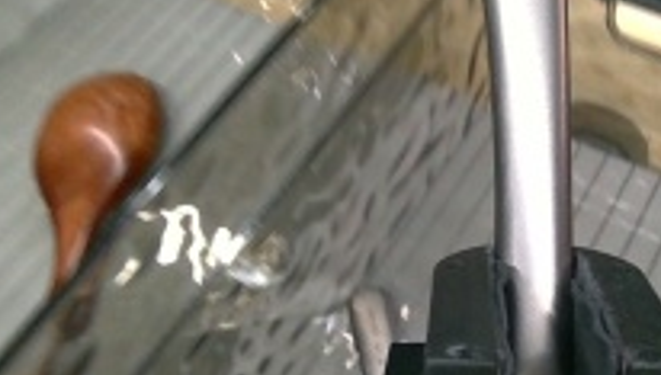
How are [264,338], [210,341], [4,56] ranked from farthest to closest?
[4,56] > [264,338] > [210,341]

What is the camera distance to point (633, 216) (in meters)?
0.222

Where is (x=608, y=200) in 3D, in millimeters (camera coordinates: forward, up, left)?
(228, -4, -95)

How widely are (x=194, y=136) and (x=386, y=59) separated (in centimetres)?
5.2

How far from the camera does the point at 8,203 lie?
26.6cm

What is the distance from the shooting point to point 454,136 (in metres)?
0.243

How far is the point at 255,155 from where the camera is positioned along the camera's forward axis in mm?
192

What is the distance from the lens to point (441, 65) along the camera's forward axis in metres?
0.214

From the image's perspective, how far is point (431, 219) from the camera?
0.234 meters

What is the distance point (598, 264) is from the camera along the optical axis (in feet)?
0.296

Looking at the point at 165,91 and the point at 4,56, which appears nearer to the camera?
the point at 165,91

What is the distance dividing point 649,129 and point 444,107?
75mm

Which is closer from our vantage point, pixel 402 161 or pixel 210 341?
pixel 210 341

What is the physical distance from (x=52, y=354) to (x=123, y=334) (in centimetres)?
2.0

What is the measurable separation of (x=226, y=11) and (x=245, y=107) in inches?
5.32

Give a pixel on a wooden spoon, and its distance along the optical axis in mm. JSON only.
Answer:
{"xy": [91, 139], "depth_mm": 255}

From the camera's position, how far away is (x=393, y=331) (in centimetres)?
21.3

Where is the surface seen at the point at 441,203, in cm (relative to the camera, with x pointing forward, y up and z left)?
(23.7, -0.5, -3.8)
